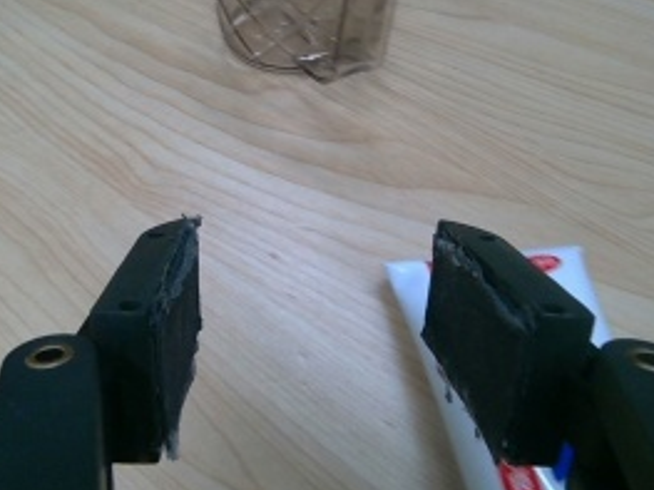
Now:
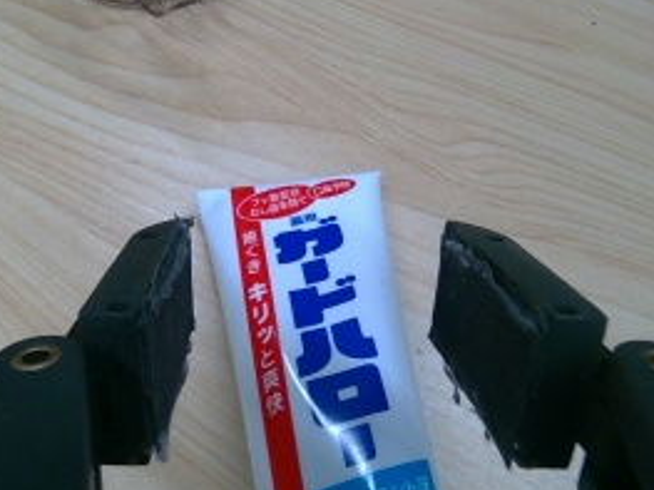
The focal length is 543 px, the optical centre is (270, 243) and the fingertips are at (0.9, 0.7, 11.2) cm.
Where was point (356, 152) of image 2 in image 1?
[541, 224]
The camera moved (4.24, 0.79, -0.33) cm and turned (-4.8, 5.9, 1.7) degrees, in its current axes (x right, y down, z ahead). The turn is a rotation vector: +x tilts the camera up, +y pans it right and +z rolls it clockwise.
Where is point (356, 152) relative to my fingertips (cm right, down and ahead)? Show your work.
Same point in image 1: (541, 224)
Lens distortion: small
Without the rotation = (541, 224) rotated by (4.8, -5.9, -1.7) degrees = (475, 173)
Disparity in x = 475 - 356 = 119 px
Pixels from centre = 475 - 270 = 205 px
Depth = (focal length * move right - pixels from centre * move ahead) / disparity = (543 * 4.24 - 205 * (-0.33)) / 119 = (2302.32 - (-67.65)) / 119 = 2369.97 / 119 = 19.9 cm
Right of the camera = (x - centre x) * depth / focal length = (356 - 270) * 19.9 / 543 = 3.2 cm
Down from the camera = (y - centre y) * depth / focal length = (152 - 243) * 19.9 / 543 = -3.3 cm
From the fingertips = (right, down, depth) - fingertips = (3.2, -3.3, 19.9) - (0.9, 0.7, 11.2) = (2.3, -4.0, 8.7) cm
Between the fingers? no
